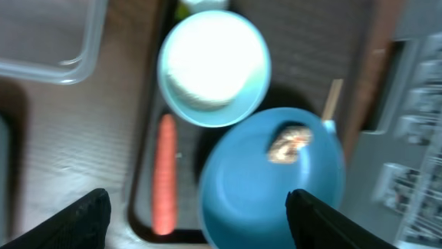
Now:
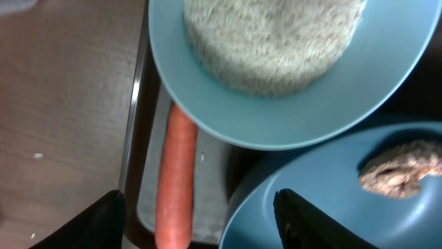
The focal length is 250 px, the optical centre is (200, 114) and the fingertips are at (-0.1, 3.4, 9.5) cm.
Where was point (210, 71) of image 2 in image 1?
[180, 97]
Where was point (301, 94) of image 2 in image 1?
[226, 107]
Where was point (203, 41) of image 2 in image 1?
[174, 85]
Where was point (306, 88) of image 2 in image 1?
[228, 104]
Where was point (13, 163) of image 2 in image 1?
[44, 177]
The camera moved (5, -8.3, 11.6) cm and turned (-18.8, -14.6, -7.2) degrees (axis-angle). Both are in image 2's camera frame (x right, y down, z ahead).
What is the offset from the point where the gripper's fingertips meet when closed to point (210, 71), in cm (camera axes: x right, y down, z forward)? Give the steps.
Same point in image 1: (180, 97)
Lens distortion: small
Corrected for the turn = (180, 97) rotated by (18.8, 14.6, 7.2) degrees = (254, 10)
Disparity in y = 10 - 71 = -61 px
Pixels from centre = 10 - 114 = -104 px
Depth = (focal length × move down - pixels from centre × move ahead) / disparity = (250 × (-8.3) - (-104) × 11.6) / (-61) = (-2075 - (-1206.4)) / (-61) = -868.6 / (-61) = 14.2 cm
Right of the camera = (x - centre x) × depth / focal length = (210 - 200) × 14.2 / 250 = 0.6 cm
Down from the camera = (y - centre y) × depth / focal length = (71 - 114) × 14.2 / 250 = -2.4 cm
Offset = (right, down, depth) - fingertips = (0.6, -2.4, 14.2) - (-0.1, 3.4, 9.5) = (0.7, -5.8, 4.7) cm
Would closing now pinch that exact spot? no
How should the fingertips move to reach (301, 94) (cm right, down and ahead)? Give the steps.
Same point in image 1: (226, 107)
Lens distortion: small
Corrected for the turn = (226, 107) rotated by (18.8, 14.6, 7.2) degrees = (305, 26)
Disparity in y = 26 - 94 = -68 px
Pixels from centre = 26 - 114 = -88 px
Depth = (focal length × move down - pixels from centre × move ahead) / disparity = (250 × (-8.3) - (-88) × 11.6) / (-68) = (-2075 - (-1020.8)) / (-68) = -1054.2 / (-68) = 15.5 cm
Right of the camera = (x - centre x) × depth / focal length = (301 - 200) × 15.5 / 250 = 6.3 cm
Down from the camera = (y - centre y) × depth / focal length = (94 - 114) × 15.5 / 250 = -1.2 cm
Offset = (right, down, depth) - fingertips = (6.3, -1.2, 15.5) - (-0.1, 3.4, 9.5) = (6.4, -4.6, 6.0) cm
Would closing now pinch that exact spot? no
